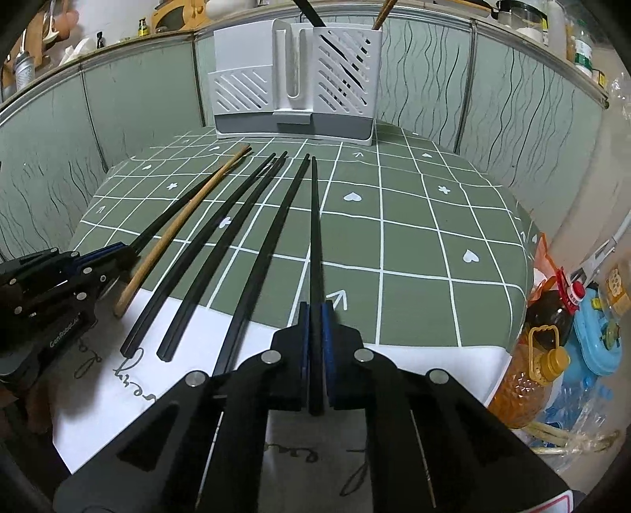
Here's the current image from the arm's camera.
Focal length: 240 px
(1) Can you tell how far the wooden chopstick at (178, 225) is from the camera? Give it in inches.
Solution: 7.1 in or so.
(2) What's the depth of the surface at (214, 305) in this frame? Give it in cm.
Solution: Roughly 13.1 cm from the viewpoint.
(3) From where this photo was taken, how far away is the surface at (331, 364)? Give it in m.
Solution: It's about 0.078 m away.
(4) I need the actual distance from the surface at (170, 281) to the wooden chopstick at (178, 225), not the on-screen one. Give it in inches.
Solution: Close to 2.3 in.
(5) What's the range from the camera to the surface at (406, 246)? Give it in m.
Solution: Its depth is about 0.164 m.
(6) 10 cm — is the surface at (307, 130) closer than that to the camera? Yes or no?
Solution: no
